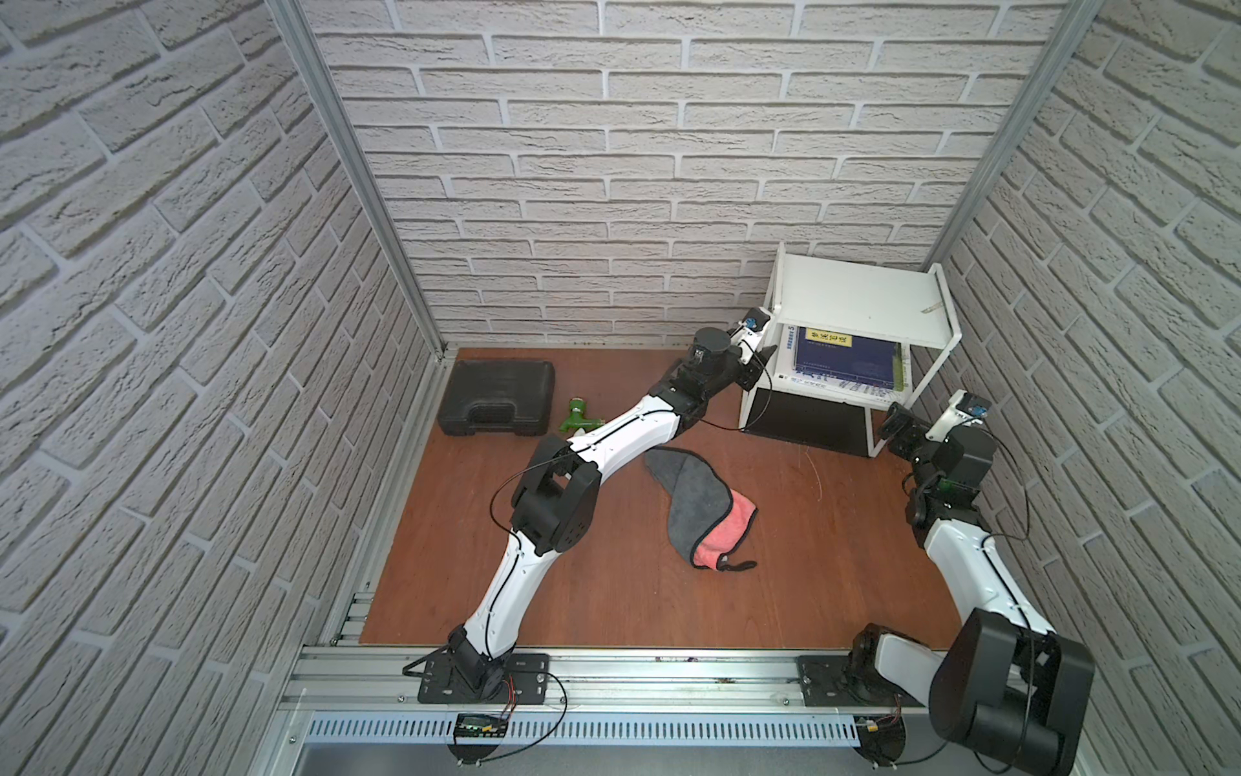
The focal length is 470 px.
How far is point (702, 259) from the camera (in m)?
1.06
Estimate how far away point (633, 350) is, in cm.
125.1
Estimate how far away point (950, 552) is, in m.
0.56
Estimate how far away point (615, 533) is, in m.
0.92
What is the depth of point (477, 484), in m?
0.99
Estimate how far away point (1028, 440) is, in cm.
80.3
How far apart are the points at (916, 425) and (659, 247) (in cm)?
62.0
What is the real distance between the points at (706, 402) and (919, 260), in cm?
69.7
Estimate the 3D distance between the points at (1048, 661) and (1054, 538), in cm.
43.3
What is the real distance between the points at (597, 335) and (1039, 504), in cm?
96.6
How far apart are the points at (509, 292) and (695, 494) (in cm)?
64.6
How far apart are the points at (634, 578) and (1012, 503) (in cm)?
69.4
